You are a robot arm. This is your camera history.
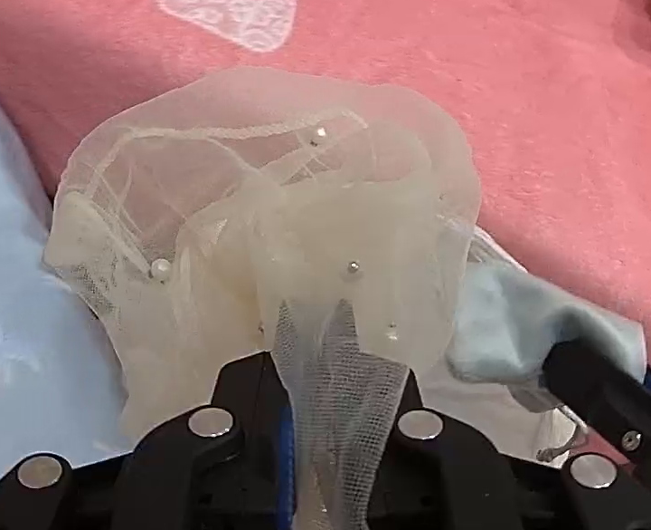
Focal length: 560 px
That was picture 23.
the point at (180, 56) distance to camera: 35.4 cm
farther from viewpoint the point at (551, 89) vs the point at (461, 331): the point at (551, 89)
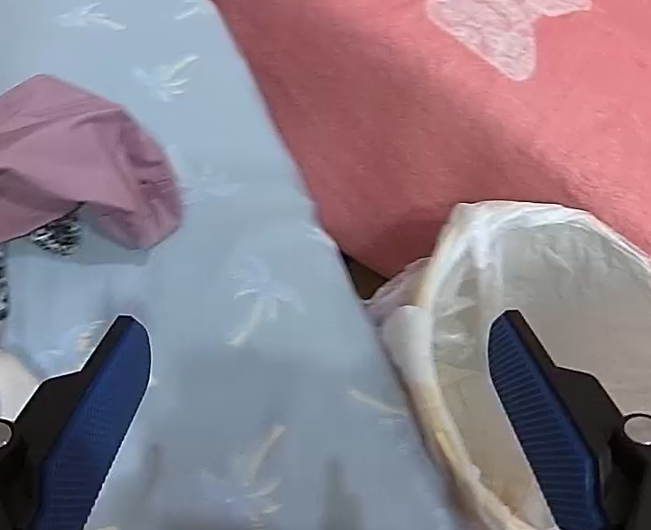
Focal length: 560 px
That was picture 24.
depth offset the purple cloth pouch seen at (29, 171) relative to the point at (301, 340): -8.4 cm
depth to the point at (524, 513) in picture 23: 7.2 cm
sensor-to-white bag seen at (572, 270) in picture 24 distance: 41.7 cm
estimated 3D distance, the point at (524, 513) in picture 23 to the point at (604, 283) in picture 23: 33.4 cm
